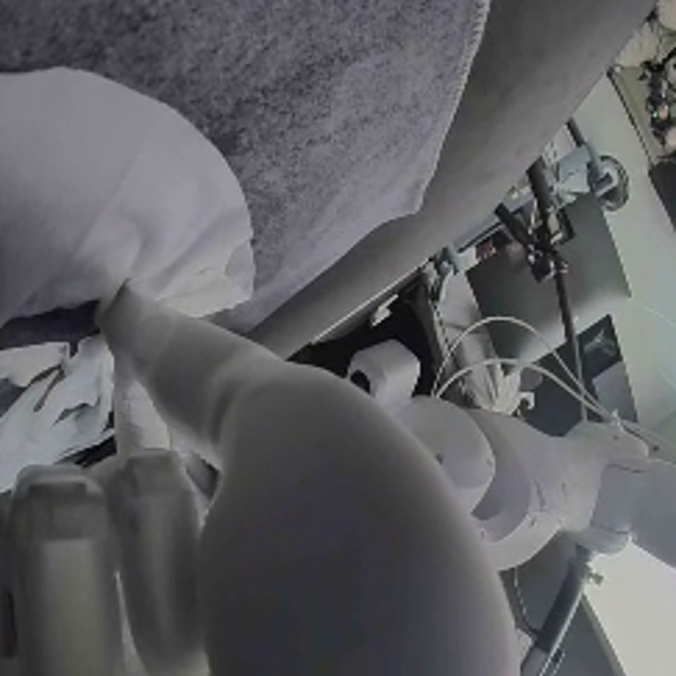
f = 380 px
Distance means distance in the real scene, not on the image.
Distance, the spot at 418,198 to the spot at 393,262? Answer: 0.191 meters.
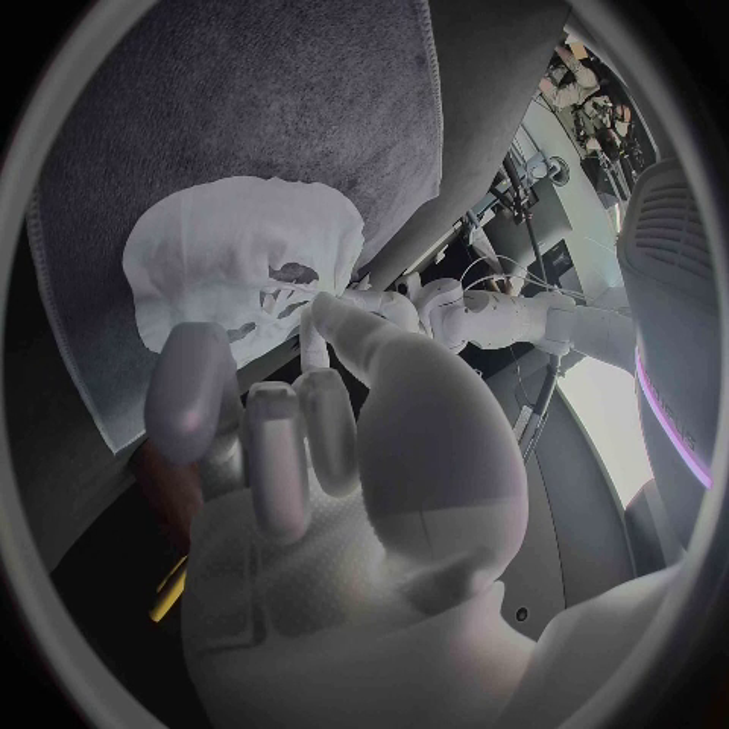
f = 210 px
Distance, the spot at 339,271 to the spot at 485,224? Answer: 1.282 meters.
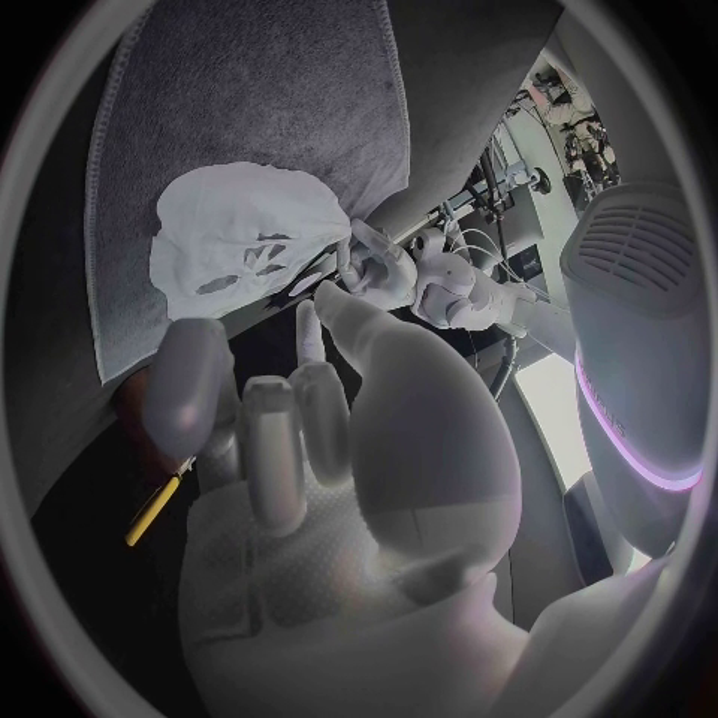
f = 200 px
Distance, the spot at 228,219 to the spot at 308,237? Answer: 0.132 meters.
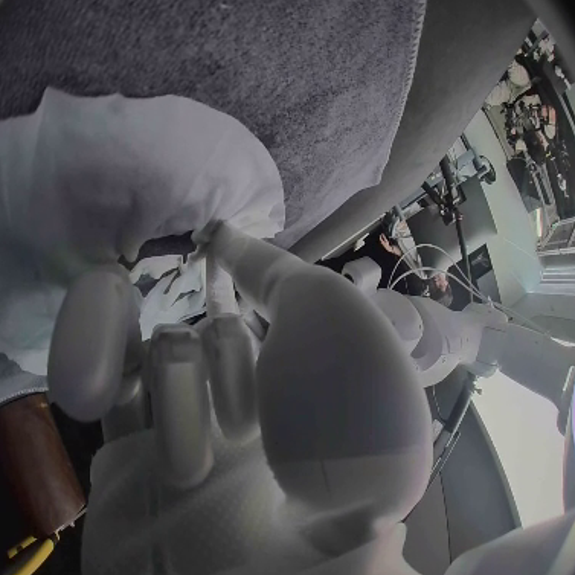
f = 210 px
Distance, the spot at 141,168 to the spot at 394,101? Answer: 0.128 meters.
